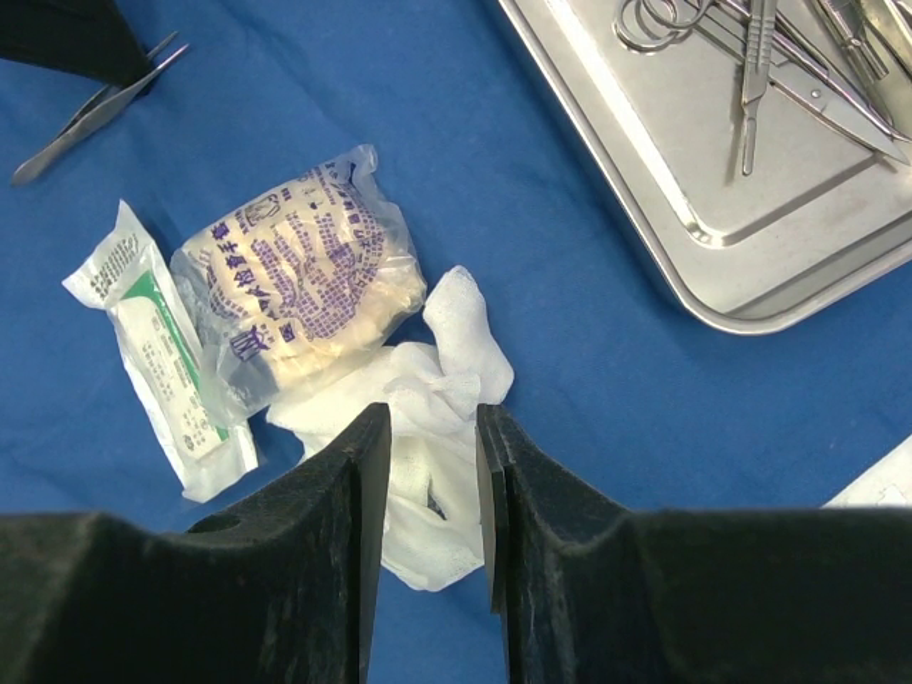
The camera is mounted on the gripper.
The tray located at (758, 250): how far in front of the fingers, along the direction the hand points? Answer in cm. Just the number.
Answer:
10.0
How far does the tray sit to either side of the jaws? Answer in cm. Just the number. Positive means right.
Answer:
13.7
